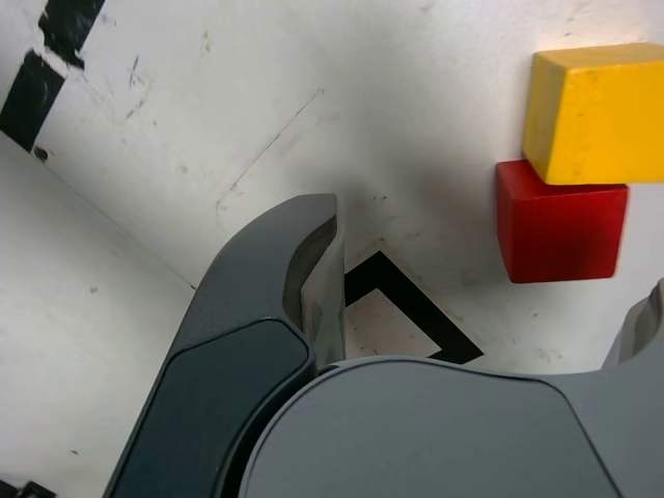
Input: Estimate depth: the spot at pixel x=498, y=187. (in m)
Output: 0.179 m
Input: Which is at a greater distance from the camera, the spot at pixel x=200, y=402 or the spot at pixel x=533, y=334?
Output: the spot at pixel x=533, y=334
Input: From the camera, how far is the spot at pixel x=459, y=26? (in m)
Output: 0.155 m
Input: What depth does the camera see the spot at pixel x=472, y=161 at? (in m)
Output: 0.183 m
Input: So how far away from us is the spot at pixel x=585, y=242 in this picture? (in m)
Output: 0.149 m
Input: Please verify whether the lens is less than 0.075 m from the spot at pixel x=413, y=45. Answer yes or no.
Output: no
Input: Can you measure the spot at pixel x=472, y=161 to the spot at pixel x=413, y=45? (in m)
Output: 0.057 m
